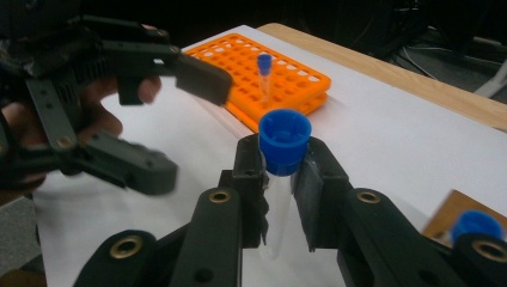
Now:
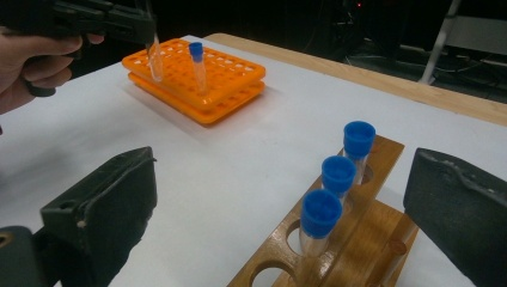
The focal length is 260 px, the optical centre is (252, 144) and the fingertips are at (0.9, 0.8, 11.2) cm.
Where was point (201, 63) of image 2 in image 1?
[268, 76]
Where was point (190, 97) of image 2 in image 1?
[250, 106]
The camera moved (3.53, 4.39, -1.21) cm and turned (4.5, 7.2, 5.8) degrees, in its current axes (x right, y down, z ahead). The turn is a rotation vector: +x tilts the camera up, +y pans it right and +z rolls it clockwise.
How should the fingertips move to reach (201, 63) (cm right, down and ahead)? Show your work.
Match in image 1: (268, 76)
Lens distortion: small
Without the rotation = (268, 76) rotated by (-4.5, -7.2, -5.8) degrees = (229, 98)
Shift in y = 98 − 63 = 35 px
Pixels from centre = 98 − 144 = -46 px
Depth = (focal length × move down − pixels from centre × move ahead) ÷ shift = (260 × 4.39 − (-46) × (-1.21)) ÷ 35 = (1141.4 − 55.66) ÷ 35 = 1085.74 ÷ 35 = 31.0 cm
Right of the camera = (x − centre x) × depth ÷ focal length = (201 − 252) × 31.0 ÷ 260 = -6.1 cm
Down from the camera = (y − centre y) × depth ÷ focal length = (63 − 144) × 31.0 ÷ 260 = -9.7 cm
From the fingertips = (right, down, depth) − fingertips = (-6.1, -9.7, 31.0) − (0.9, 0.8, 11.2) = (-7.0, -10.5, 19.8) cm
Between the fingers? no
